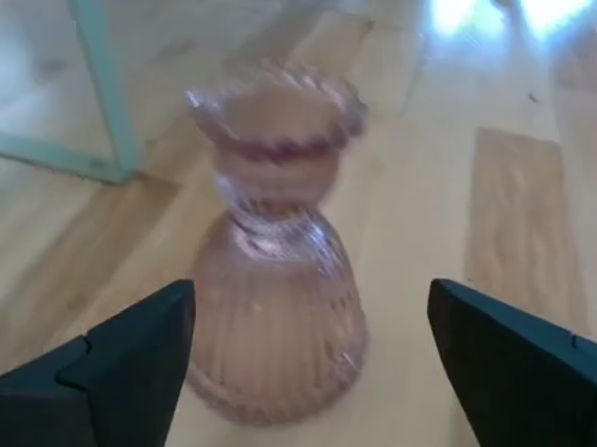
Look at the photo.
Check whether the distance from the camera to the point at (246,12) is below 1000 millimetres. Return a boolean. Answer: True
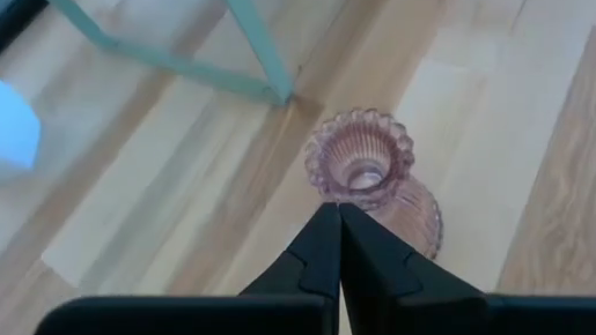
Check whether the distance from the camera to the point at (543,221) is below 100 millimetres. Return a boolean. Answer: False
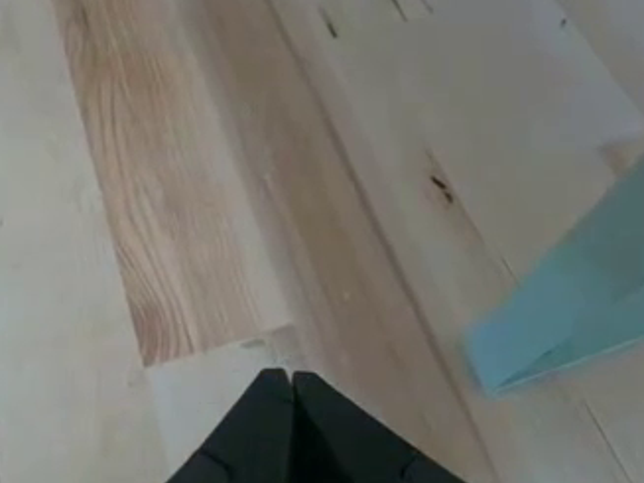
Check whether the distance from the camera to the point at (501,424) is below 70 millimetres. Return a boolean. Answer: False
